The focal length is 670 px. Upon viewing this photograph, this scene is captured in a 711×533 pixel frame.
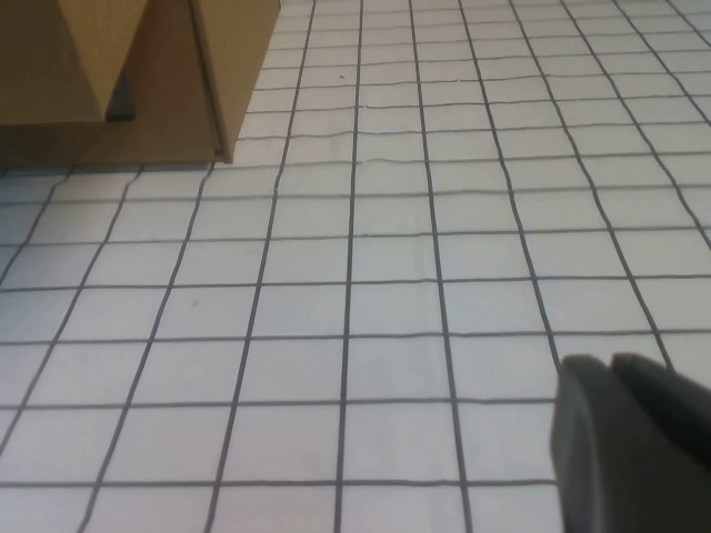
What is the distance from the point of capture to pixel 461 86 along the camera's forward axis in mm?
524

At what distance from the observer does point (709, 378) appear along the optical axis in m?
0.294

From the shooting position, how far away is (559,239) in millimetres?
373

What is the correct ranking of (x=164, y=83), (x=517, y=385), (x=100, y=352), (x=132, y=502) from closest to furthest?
(x=132, y=502), (x=517, y=385), (x=100, y=352), (x=164, y=83)

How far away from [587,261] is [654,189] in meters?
0.085

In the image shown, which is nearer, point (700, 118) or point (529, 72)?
point (700, 118)

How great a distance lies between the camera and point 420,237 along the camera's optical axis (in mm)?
382

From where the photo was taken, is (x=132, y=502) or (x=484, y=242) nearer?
(x=132, y=502)

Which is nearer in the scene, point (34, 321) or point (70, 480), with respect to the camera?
point (70, 480)

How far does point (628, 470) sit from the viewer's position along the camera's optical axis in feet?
0.243

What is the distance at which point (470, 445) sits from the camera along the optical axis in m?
0.274

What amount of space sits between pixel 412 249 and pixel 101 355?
0.171 m

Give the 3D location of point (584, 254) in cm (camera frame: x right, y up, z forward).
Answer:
(12.7, 1.0, 36.1)

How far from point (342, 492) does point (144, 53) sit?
0.287 meters

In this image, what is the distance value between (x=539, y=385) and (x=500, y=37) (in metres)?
0.397

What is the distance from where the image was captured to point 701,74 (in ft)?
1.681

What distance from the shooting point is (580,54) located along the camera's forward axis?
55.4 centimetres

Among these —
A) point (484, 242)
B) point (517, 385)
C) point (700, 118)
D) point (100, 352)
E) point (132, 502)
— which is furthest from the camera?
point (700, 118)

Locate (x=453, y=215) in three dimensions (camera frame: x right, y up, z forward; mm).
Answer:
(63, 34, 395)

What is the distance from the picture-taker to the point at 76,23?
266 mm

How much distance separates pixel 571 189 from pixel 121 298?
10.56 inches

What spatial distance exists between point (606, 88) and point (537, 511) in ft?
1.192

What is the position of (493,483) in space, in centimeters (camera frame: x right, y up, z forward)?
(5.7, -8.1, 26.0)
